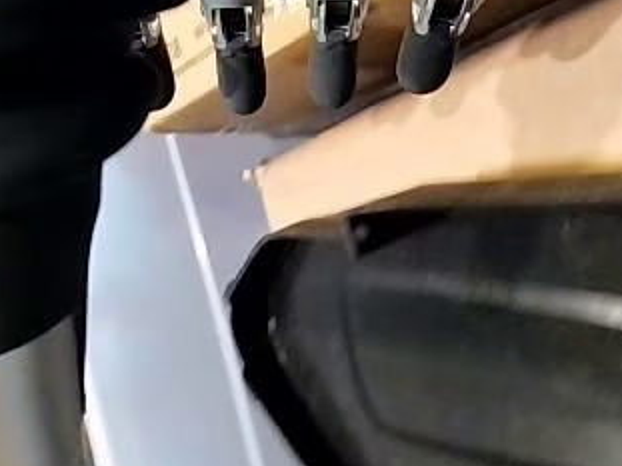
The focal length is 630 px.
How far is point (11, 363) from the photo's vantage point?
7.2cm

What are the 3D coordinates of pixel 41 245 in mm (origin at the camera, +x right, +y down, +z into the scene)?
(-28, 1, 65)

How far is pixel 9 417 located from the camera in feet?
0.248

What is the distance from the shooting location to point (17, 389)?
0.242ft

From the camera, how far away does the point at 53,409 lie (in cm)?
7.9

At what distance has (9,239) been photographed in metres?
0.062

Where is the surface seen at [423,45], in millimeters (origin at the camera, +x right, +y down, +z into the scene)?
(27, -45, 150)

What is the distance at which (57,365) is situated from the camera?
0.077 metres

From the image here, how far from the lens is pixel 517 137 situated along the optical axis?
0.211m

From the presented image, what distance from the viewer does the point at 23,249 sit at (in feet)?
0.209

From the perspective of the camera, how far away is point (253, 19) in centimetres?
14.8
